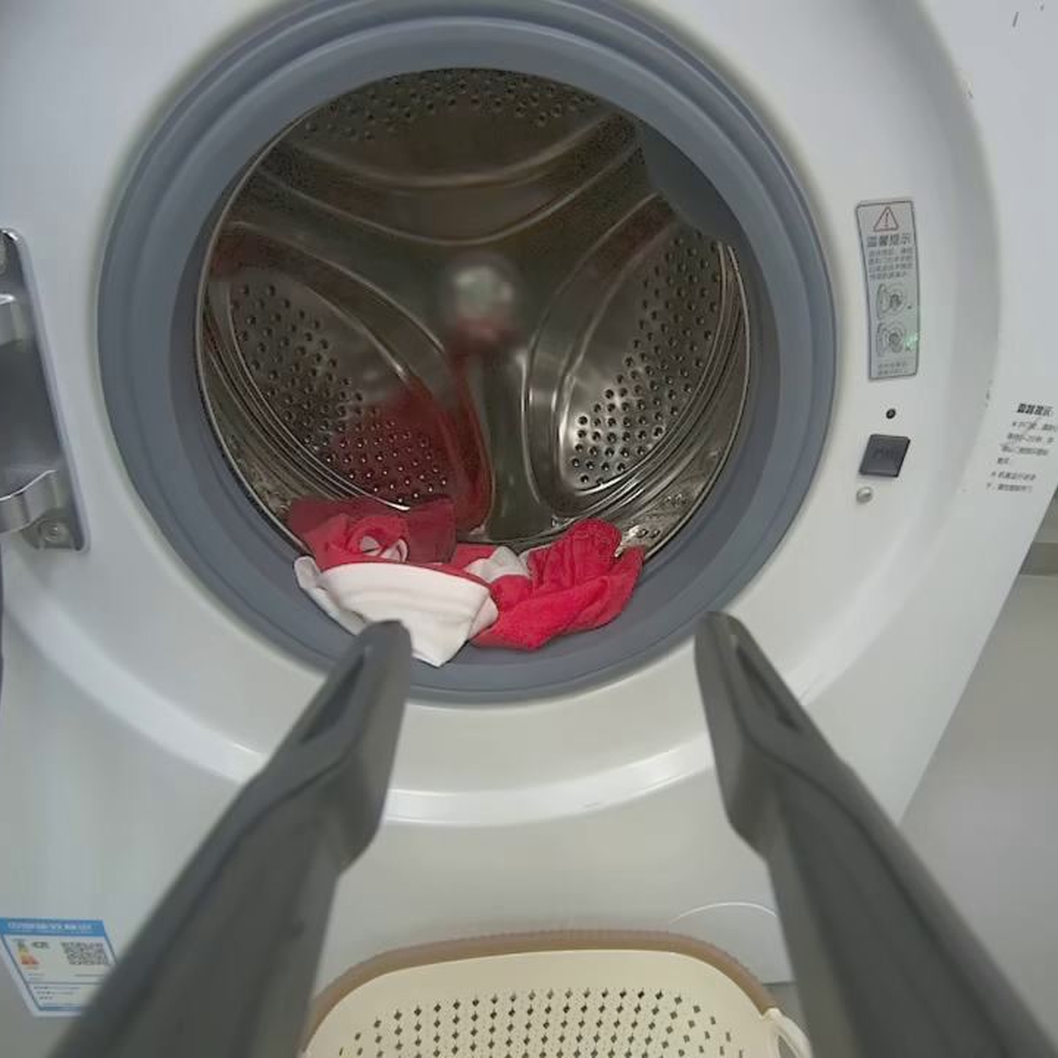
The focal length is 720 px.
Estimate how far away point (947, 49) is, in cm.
25.8
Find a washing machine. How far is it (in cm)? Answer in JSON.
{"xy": [781, 284], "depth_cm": 30.5}
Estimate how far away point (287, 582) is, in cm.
36.5
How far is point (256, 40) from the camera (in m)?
0.249
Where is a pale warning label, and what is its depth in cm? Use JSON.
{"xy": [885, 218], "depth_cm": 29.8}
